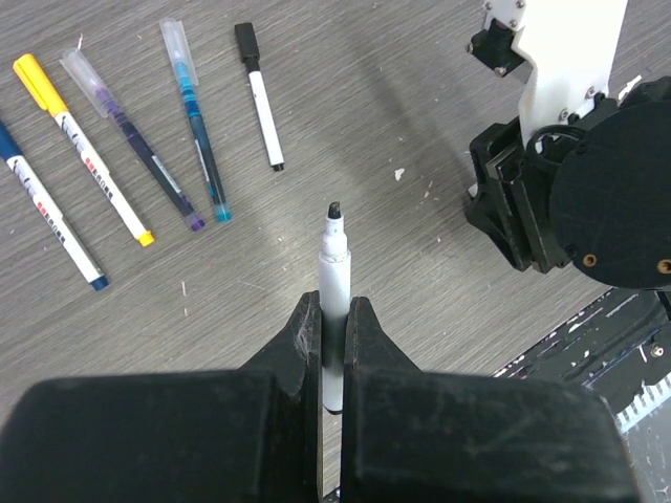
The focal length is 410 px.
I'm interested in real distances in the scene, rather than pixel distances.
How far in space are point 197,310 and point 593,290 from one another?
1.124 ft

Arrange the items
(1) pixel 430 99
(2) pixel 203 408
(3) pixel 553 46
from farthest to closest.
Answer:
(1) pixel 430 99 → (3) pixel 553 46 → (2) pixel 203 408

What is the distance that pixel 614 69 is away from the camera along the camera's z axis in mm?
362

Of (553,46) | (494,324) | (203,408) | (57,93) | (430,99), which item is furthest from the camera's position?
(494,324)

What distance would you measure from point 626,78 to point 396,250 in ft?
0.874

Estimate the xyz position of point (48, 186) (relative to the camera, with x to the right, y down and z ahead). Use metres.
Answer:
(-0.193, -0.045, 0.273)

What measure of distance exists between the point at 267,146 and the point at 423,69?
0.140 meters

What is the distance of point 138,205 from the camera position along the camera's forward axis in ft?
0.938

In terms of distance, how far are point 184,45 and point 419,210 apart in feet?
0.688

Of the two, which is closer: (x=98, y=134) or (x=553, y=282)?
(x=98, y=134)

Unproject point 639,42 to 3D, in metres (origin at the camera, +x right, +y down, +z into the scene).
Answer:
(0.273, -0.190, 0.366)

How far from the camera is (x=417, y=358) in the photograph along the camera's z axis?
0.337 meters

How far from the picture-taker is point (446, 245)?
0.337 m

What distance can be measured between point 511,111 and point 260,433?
14.56 inches

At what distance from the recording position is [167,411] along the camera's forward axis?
0.034 metres

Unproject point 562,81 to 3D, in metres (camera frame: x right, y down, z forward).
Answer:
(0.110, -0.084, 0.197)

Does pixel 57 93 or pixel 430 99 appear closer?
pixel 57 93

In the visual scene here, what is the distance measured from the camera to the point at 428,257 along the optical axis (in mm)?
334

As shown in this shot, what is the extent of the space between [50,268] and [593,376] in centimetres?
45.3

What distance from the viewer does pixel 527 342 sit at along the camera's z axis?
0.359 meters

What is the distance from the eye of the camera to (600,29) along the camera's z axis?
0.617ft

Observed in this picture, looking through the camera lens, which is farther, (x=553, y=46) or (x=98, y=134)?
(x=98, y=134)

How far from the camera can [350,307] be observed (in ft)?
0.413
